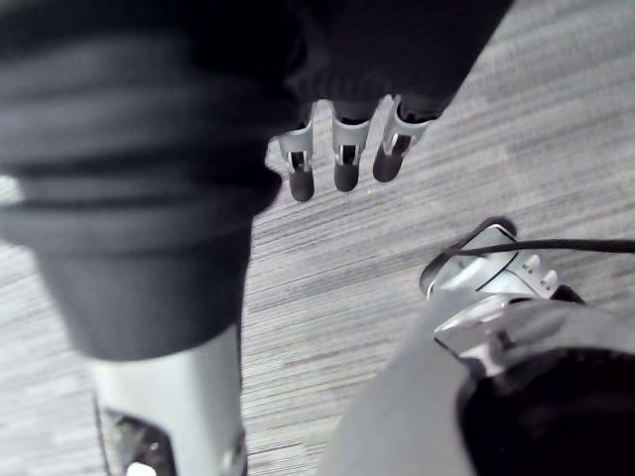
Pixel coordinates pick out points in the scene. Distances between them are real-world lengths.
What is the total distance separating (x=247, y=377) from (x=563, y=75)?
2.587 feet

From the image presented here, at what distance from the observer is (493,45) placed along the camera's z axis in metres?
0.55

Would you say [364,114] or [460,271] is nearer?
[364,114]

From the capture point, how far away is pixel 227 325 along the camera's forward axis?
6.7 cm

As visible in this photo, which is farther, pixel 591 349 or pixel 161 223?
pixel 591 349

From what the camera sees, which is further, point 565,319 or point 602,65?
point 602,65

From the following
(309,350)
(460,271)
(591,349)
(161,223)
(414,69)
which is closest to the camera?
(161,223)

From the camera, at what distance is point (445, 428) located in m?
0.11

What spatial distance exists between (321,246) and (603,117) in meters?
0.52

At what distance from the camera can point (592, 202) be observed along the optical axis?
483 mm

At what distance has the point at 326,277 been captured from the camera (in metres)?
0.58

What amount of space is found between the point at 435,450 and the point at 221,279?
0.10 meters

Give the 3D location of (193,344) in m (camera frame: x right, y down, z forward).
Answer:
(-0.024, 0.020, 0.062)

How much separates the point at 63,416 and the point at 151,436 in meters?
0.90

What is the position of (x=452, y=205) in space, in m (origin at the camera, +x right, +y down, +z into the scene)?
(0.255, -0.076, 0.533)

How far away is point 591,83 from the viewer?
1.635ft

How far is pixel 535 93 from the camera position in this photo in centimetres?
51.8

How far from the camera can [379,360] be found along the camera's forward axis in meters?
0.54

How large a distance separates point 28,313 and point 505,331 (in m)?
1.01

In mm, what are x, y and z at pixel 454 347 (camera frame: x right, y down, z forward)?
(77, 52, 159)

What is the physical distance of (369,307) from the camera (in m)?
0.55

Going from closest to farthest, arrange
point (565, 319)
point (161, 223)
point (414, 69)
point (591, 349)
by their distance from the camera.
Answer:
point (161, 223) < point (414, 69) < point (591, 349) < point (565, 319)

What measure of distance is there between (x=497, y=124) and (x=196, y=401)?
63.3cm
